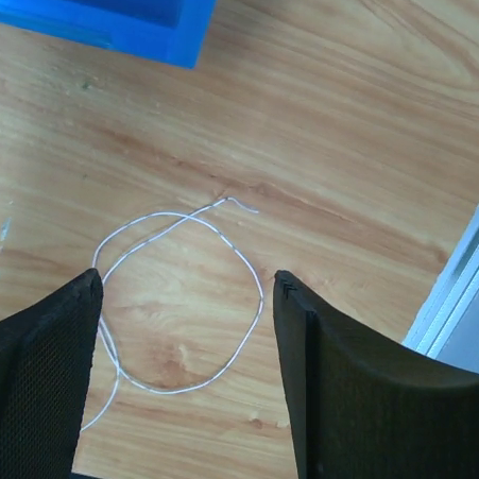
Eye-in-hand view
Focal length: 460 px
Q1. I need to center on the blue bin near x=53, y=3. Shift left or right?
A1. left

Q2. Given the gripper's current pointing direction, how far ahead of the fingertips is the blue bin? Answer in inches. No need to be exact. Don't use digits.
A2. five inches

